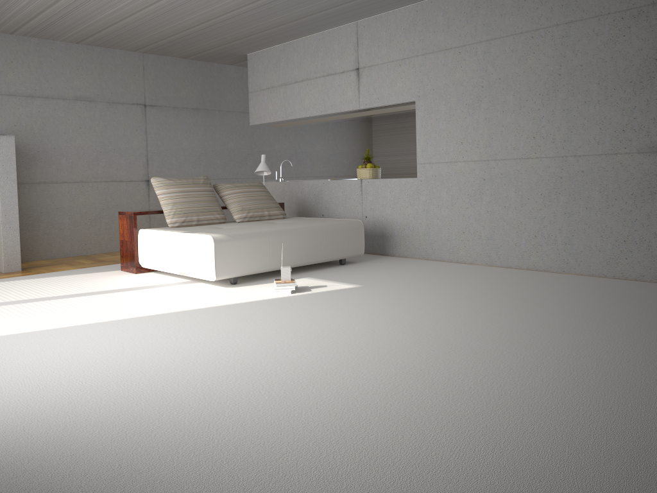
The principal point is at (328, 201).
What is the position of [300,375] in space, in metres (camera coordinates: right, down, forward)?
(-0.15, 0.92, 2.99)

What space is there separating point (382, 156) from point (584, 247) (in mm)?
7433

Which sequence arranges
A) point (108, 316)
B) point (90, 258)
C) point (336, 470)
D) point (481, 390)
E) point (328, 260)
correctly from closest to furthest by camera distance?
1. point (336, 470)
2. point (481, 390)
3. point (108, 316)
4. point (328, 260)
5. point (90, 258)

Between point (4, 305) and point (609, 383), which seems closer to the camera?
point (609, 383)

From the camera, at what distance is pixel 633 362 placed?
304 centimetres

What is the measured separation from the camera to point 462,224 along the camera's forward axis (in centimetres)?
661

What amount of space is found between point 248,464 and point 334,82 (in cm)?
651

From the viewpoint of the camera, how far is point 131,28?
7676 mm

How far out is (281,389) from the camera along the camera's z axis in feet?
9.17

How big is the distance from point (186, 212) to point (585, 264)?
4.36m

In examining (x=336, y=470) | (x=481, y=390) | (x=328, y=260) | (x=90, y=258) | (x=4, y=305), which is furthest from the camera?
(x=90, y=258)

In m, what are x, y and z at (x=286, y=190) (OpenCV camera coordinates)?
(-0.66, -0.16, 8.89)

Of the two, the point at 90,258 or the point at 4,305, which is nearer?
the point at 4,305

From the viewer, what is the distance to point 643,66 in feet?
16.9

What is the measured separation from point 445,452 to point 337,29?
22.0ft

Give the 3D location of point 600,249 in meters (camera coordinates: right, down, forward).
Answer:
(2.64, 0.47, 5.50)

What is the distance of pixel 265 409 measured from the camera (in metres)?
2.56

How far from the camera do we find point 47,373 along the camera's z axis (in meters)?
3.14

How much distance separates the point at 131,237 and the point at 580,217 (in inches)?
192

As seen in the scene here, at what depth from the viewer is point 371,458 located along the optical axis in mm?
2078

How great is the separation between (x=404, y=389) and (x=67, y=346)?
2.25m

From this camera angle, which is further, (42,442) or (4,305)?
(4,305)

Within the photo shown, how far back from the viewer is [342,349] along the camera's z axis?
3417 mm
